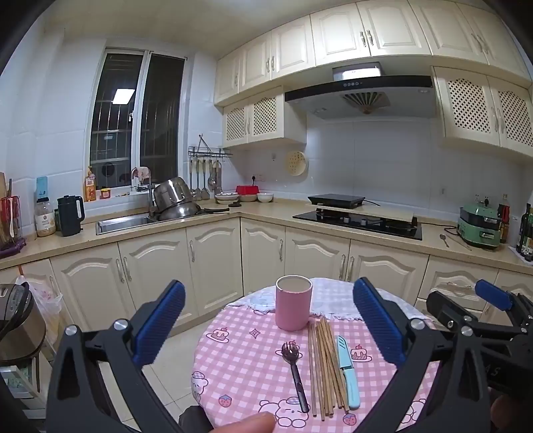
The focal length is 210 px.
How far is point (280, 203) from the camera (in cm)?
185.0
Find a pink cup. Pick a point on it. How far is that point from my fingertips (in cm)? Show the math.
Where the fingertips would meet: pixel (268, 276), depth ≈ 13.1 cm
Pink cup: pixel (295, 314), depth ≈ 41.6 cm
Forward = object depth − fingertip depth = 41.6 − 13.1 = 28.5 cm
Right of the fingertips ≈ 5.9 cm
Down from the fingertips ≈ 16.7 cm
Total distance = √(forward² + right² + down²) = √(28.5² + 5.9² + 16.7²) = 33.6 cm
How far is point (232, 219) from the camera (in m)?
1.429
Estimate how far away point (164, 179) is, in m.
1.632
